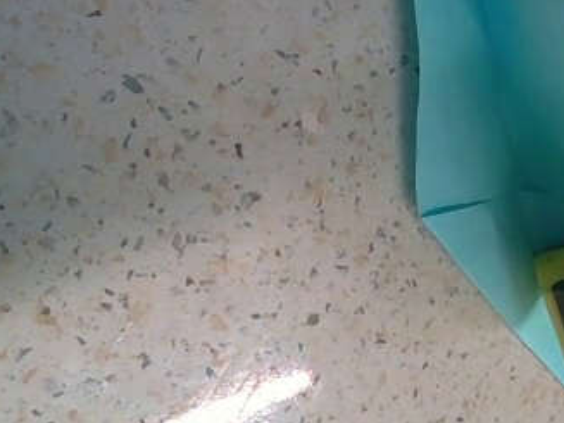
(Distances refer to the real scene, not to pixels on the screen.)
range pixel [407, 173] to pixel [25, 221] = 4.0in
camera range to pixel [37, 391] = 5.4in
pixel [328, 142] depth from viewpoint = 6.8in
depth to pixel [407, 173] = 7.4in
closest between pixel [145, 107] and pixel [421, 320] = pixel [145, 107]
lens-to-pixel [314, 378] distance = 6.9in
